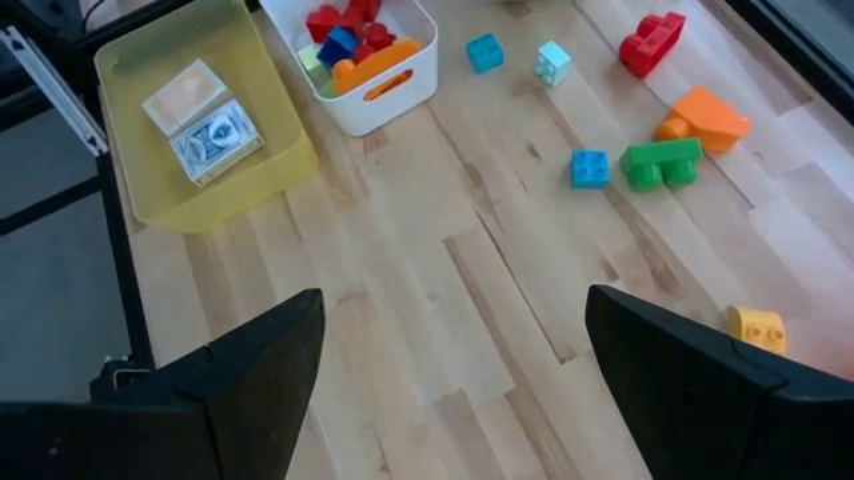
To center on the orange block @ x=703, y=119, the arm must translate right.
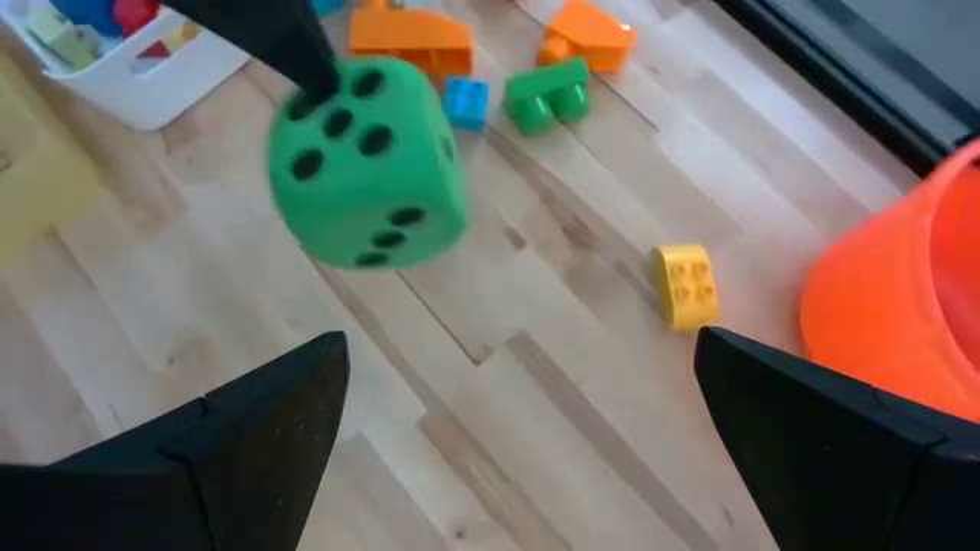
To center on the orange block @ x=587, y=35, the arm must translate right.
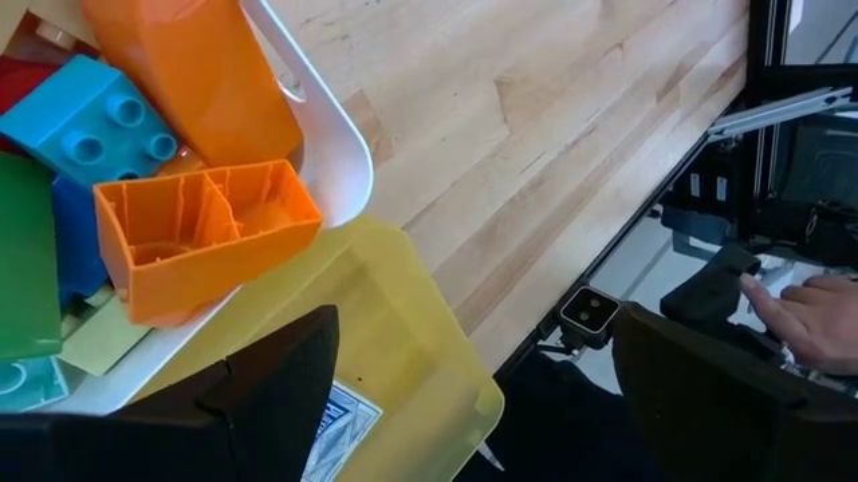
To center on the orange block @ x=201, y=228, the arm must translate left.
